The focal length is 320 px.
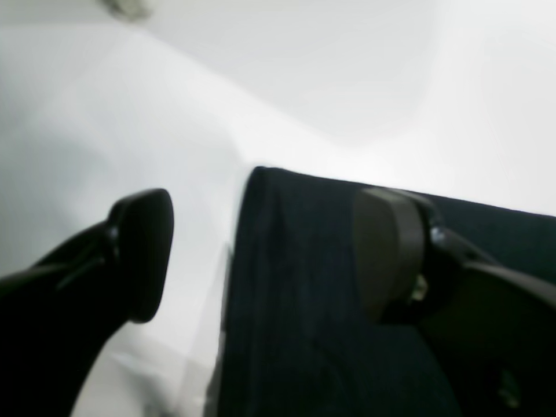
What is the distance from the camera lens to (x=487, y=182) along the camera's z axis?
18.9 centimetres

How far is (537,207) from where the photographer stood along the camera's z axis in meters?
0.187

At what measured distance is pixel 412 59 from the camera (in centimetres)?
20.1

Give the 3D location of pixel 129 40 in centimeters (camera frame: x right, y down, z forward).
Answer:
(-9.7, -10.9, 20.2)

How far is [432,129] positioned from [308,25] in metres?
0.102

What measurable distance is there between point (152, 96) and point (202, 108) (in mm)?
33

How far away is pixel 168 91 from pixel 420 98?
156mm

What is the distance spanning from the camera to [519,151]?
0.632 ft

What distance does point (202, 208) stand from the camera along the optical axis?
182 millimetres

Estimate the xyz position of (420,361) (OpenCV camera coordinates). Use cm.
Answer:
(7.6, 8.2, 17.0)

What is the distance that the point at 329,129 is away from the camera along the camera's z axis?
19.2 centimetres

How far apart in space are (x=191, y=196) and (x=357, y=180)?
0.319ft

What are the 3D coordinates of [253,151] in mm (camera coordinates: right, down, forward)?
(-15, -34, 189)

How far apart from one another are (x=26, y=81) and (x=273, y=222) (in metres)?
0.182

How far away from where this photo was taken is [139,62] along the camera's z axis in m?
0.199

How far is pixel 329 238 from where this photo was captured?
180 millimetres

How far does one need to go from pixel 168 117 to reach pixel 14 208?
0.105m

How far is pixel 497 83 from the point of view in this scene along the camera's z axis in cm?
19.9
